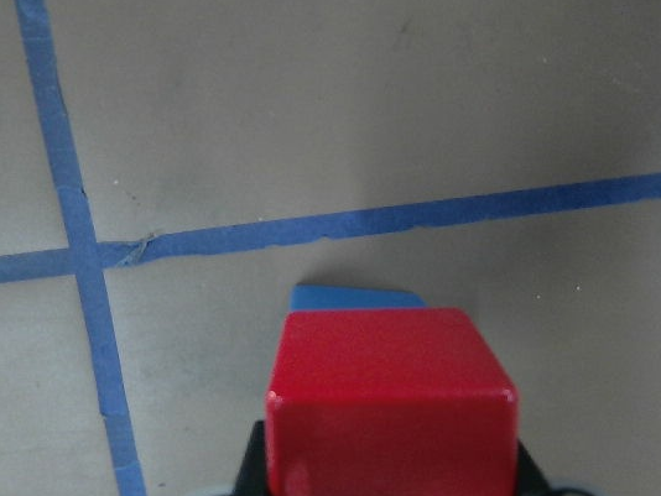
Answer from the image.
### Say whether the red block at <389, 422> is located less than 30 cm from the camera that shot this.
yep

### depth of pixel <532, 99>
Use a full sentence.
In this image, the depth of pixel <532, 99> is roughly 20.6 cm.

### From this vantage point, how far off is pixel <126, 489>? Tell me briefly.
The scene depth at pixel <126, 489> is 23.0 cm.

### Tell me the distance from the camera to the blue block at <354, 297>. Use a full sentence.
Measured from the camera, the blue block at <354, 297> is 21.0 cm away.

### Give me the direct distance from pixel <646, 183> to the blue block at <354, 297>. Use a full sentence.
The direct distance between pixel <646, 183> and the blue block at <354, 297> works out to 11.7 cm.

